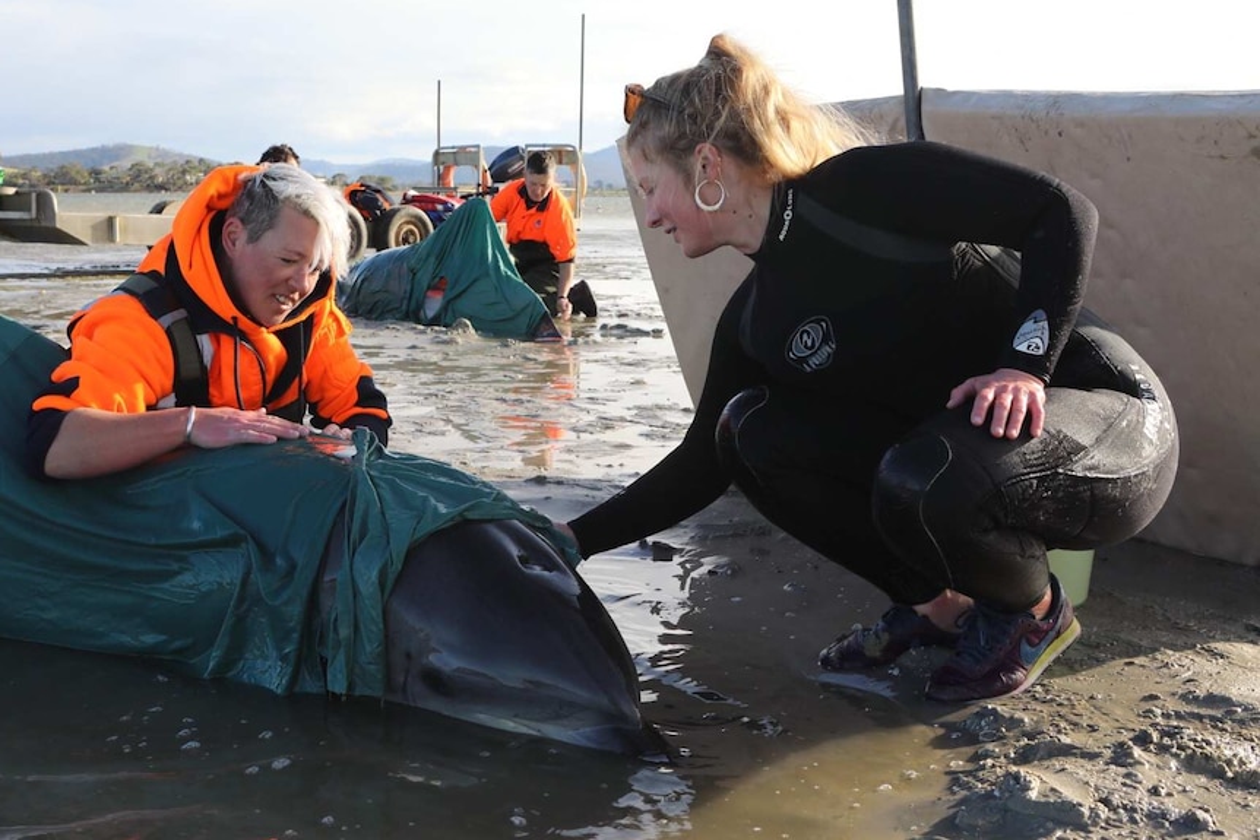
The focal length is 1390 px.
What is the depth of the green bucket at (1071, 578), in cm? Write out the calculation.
Edge pixels: (1075, 550), (1075, 607)
Physical size ≈ 14.5 cm
Size in the image = 607 - 550 = 57 px
Distance = focal length × physical size / size in the image = 1390 × 14.5 / 57 = 353.6 cm
